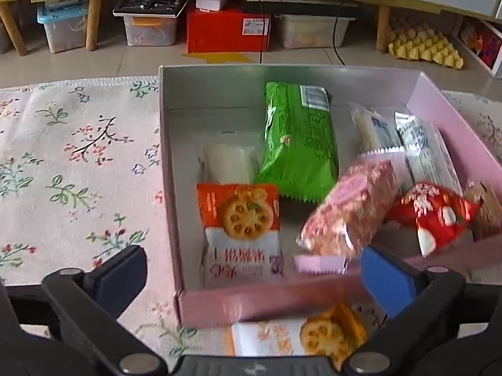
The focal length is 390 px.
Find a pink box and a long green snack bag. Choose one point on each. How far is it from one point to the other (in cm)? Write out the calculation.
Pink box: at (209, 104), depth ≈ 33.2 cm
Long green snack bag: at (299, 161), depth ≈ 25.1 cm
Offset in the image plane ≈ 8.3 cm
Depth offset = 33.2 - 25.1 = 8.1 cm
Straight-line distance = √(offset in the image plane² + depth offset²) = √(8.3² + 8.1²) = 11.6 cm
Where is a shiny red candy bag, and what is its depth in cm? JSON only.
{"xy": [435, 211], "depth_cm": 21.1}
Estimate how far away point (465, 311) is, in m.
0.08
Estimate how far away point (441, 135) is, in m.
0.33
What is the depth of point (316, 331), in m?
0.19
